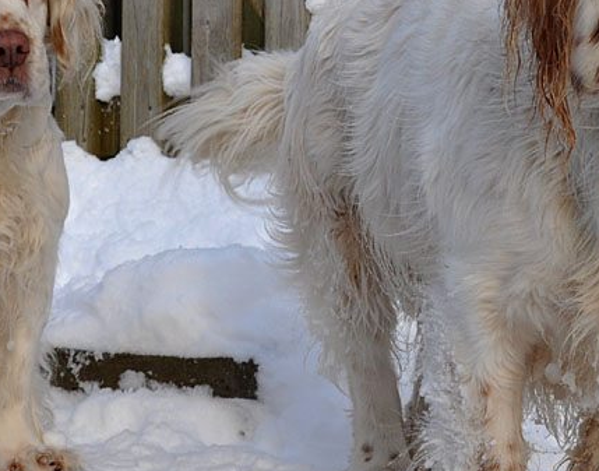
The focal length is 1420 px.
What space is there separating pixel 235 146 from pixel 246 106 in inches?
4.8

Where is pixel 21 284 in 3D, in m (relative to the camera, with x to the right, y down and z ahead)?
(-0.73, 0.13, 3.78)

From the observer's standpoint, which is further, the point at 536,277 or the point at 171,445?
the point at 171,445

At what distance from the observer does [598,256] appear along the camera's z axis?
266 centimetres

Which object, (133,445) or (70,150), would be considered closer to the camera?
(133,445)

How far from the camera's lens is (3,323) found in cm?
383

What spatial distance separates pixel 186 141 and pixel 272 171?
0.85ft

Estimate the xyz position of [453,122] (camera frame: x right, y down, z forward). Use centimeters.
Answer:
(31, -23, 287)

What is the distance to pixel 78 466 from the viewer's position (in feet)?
12.2

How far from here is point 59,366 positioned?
14.5 ft

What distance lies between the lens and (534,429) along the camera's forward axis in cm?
408

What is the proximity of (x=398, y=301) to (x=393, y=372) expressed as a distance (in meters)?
0.21

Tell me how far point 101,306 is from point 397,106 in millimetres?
1587

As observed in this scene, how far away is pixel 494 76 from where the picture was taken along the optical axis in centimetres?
280

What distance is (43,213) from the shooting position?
3.74 m

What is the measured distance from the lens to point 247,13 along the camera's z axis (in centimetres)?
546

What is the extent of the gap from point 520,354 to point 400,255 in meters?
0.51

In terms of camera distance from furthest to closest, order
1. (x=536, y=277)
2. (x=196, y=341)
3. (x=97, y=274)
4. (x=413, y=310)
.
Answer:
(x=97, y=274) > (x=196, y=341) > (x=413, y=310) > (x=536, y=277)

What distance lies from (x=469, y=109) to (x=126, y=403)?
1.80 metres

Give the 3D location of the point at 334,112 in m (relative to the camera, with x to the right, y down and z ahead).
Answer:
(0.09, -0.31, 3.57)

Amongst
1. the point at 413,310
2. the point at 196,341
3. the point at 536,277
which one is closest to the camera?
the point at 536,277

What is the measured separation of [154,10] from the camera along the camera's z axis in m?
5.49

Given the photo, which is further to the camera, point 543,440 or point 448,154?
point 543,440
